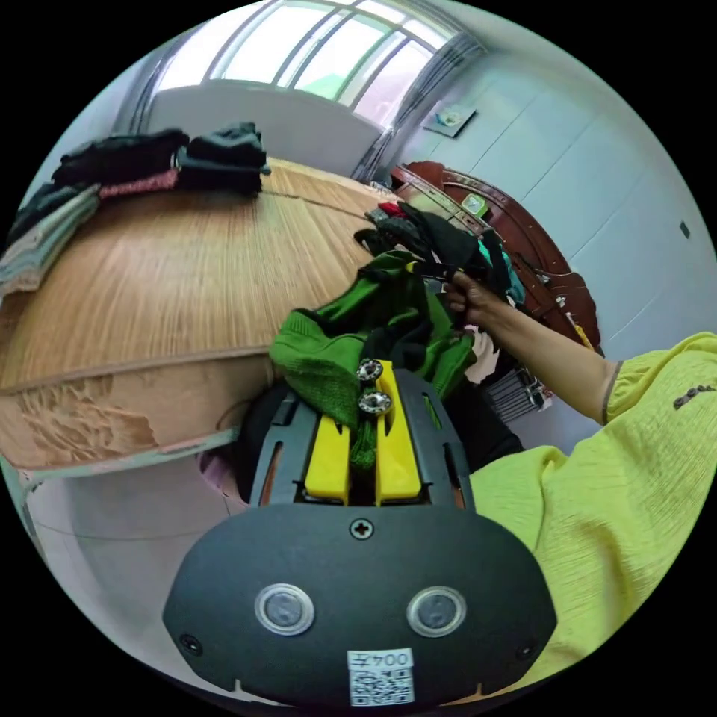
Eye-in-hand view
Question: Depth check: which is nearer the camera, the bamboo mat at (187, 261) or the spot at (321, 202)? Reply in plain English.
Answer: The closer one is the bamboo mat at (187, 261).

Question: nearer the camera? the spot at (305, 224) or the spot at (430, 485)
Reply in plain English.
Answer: The nearer one is the spot at (430, 485).

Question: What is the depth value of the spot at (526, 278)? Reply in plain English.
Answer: Around 1041 mm.

